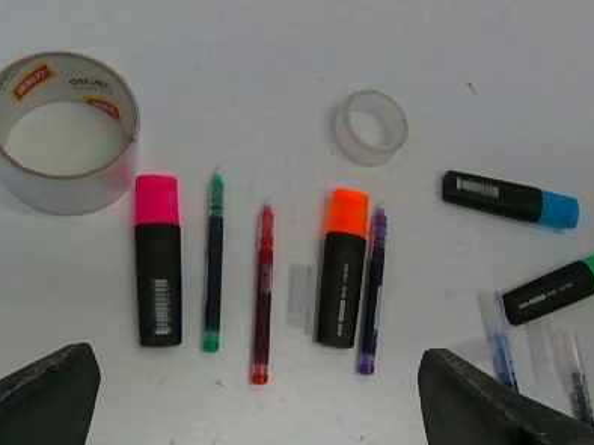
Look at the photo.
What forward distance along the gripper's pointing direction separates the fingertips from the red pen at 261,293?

0.151 m.

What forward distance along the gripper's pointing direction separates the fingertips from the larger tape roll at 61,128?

0.234 m.

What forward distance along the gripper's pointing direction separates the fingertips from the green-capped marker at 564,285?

0.188 m.

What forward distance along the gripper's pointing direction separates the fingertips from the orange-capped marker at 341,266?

0.171 m.

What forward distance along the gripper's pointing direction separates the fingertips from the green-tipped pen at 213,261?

0.164 m.

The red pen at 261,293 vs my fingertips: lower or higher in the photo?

Higher.

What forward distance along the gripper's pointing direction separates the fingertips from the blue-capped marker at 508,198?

0.242 m.

